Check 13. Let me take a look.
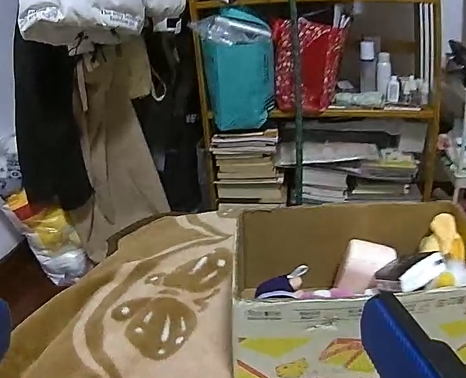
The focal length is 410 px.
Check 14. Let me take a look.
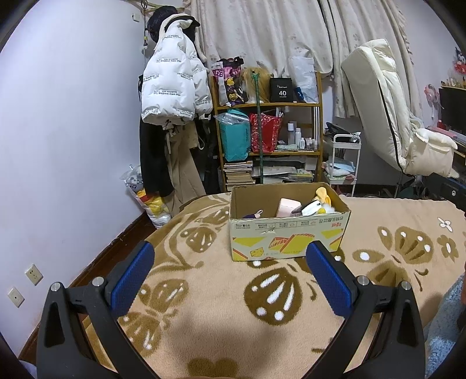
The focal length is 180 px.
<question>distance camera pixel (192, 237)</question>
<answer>46.4 cm.</answer>
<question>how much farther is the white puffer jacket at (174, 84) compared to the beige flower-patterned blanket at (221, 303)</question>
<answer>46.2 cm.</answer>
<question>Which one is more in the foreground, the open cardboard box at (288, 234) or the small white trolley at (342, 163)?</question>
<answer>The open cardboard box.</answer>
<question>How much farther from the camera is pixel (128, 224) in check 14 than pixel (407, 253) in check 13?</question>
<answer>69.2 cm.</answer>
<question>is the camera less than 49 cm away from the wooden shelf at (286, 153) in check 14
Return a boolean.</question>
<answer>False</answer>
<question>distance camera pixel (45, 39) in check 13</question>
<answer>75.4 cm.</answer>
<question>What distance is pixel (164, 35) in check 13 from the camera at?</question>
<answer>122.3 cm.</answer>
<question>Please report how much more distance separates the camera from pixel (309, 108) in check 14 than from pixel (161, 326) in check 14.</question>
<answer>94.1 cm.</answer>
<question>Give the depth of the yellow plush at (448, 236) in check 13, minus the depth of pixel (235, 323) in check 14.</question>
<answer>14.3 cm.</answer>
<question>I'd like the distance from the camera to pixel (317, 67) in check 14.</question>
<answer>94.1 cm.</answer>
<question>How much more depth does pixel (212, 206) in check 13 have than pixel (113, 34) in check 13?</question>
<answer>35.0 cm.</answer>
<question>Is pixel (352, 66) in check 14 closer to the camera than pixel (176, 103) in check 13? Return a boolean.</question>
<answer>True</answer>
